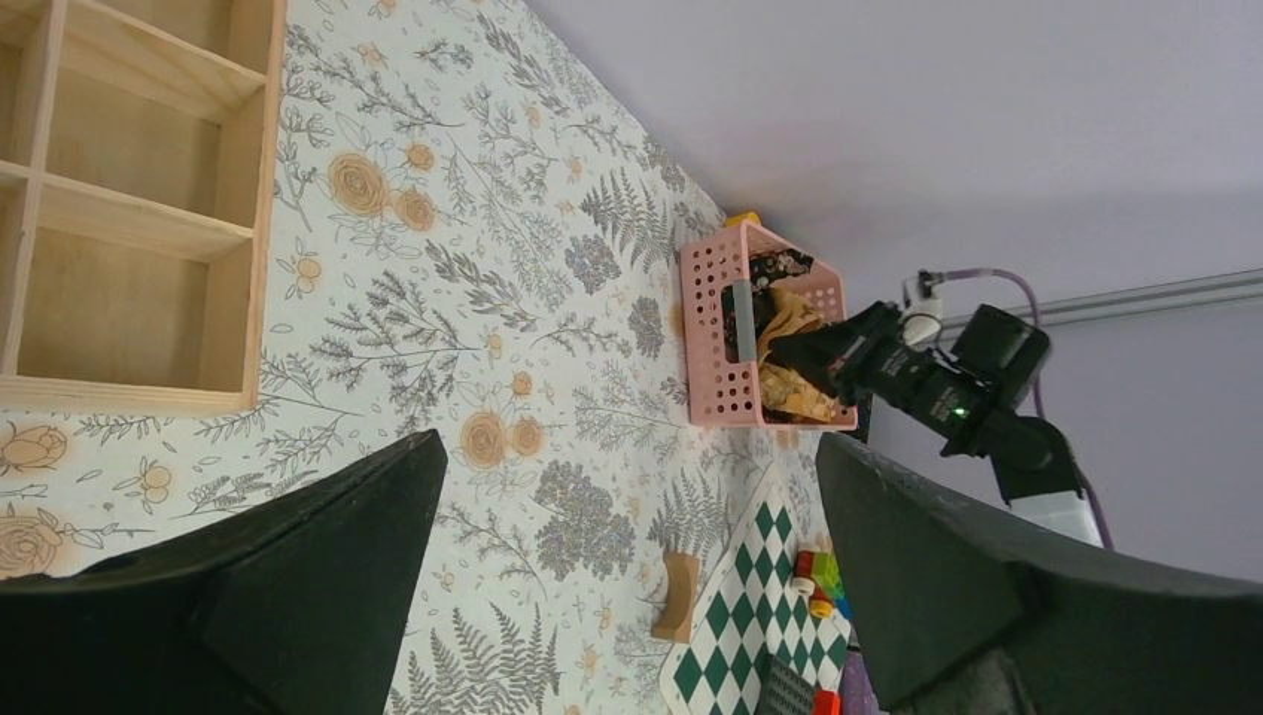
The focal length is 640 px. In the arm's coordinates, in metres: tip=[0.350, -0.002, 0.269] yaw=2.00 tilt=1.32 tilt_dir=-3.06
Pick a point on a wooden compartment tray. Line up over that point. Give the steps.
Wooden compartment tray: at (137, 78)
Spot straight below the gripper: (194, 490)
Gap right in the picture ~ -0.059 m
Gap up in the picture ~ 0.180 m
Picture right, in the arm's axes = (cos(yaw), sin(yaw)) = (cos(2.00), sin(2.00)) = (-0.416, 0.909)
Picture up, in the arm's axes = (-sin(yaw), cos(yaw)) = (-0.909, -0.416)
Move = gap right * picture right + gap up * picture up = -0.059 * (-0.416, 0.909) + 0.180 * (-0.909, -0.416) = (-0.139, -0.129) m
New position = tip + move = (0.350, -0.002) + (-0.139, -0.129) = (0.211, -0.131) m
Distance to move = sqrt((-0.139)**2 + (-0.129)**2) = 0.190 m
Already lined up (within 0.02 m)? 0.190 >= 0.02, so no
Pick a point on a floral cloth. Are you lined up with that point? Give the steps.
Floral cloth: at (489, 209)
Spot straight below the gripper: (194, 490)
Gap right in the picture ~ 0.158 m
Gap up in the picture ~ 0.215 m
Picture right, in the arm's axes = (cos(yaw), sin(yaw)) = (cos(2.00), sin(2.00)) = (-0.416, 0.909)
Picture up, in the arm's axes = (-sin(yaw), cos(yaw)) = (-0.909, -0.416)
Move = gap right * picture right + gap up * picture up = 0.158 * (-0.416, 0.909) + 0.215 * (-0.909, -0.416) = (-0.261, 0.054) m
New position = tip + move = (0.350, -0.002) + (-0.261, 0.054) = (0.089, 0.052) m
Distance to move = sqrt((-0.261)**2 + 0.054**2) = 0.267 m
Lined up (within 0.02 m)? 0.267 >= 0.02, so no
